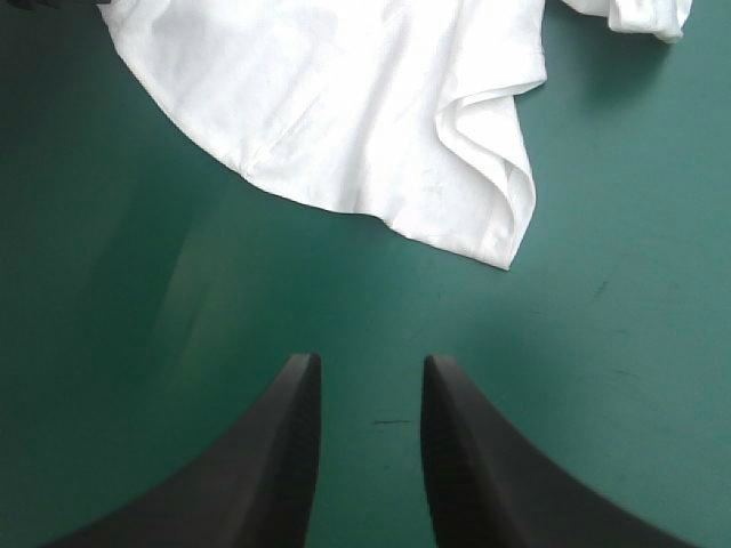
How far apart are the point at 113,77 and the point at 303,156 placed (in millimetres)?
161

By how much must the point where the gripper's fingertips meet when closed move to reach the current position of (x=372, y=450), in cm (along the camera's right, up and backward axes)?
(0.3, -8.6, -20.5)

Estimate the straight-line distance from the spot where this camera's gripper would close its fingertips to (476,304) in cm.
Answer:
21.2

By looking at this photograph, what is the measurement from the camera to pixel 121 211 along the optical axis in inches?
15.34

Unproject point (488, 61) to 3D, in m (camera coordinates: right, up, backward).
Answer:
(0.073, 0.110, -0.334)

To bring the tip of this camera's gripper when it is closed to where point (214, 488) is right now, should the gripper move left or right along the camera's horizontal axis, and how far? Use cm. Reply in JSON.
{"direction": "left", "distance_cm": 2.0}

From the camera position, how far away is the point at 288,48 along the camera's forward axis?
37.4 cm

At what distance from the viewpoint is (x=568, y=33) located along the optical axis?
0.335m

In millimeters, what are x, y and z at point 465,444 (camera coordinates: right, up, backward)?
(15, -29, -84)

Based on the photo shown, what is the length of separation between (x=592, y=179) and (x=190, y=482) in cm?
29.8

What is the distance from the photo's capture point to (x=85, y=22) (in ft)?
1.382

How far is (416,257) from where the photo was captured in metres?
0.337

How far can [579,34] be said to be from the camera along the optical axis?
0.333m

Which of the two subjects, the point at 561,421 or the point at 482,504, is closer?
the point at 482,504

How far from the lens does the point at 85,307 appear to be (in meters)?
0.386

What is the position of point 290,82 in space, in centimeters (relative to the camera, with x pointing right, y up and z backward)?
(-4.9, 10.8, -37.0)

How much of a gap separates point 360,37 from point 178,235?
176 millimetres

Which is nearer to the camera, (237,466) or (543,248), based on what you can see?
(237,466)

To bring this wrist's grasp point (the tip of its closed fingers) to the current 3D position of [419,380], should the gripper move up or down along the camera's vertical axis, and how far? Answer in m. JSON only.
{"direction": "down", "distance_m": 0.045}

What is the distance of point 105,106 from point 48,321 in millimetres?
156

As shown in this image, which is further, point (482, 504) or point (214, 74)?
point (214, 74)

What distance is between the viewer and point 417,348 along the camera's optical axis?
1.080ft

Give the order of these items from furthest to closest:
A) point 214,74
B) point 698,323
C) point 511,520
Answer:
1. point 214,74
2. point 698,323
3. point 511,520

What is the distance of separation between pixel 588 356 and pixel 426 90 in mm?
182

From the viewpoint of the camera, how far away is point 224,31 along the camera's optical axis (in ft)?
1.270

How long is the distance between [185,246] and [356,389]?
148mm

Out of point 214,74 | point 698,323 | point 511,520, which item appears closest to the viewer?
point 511,520
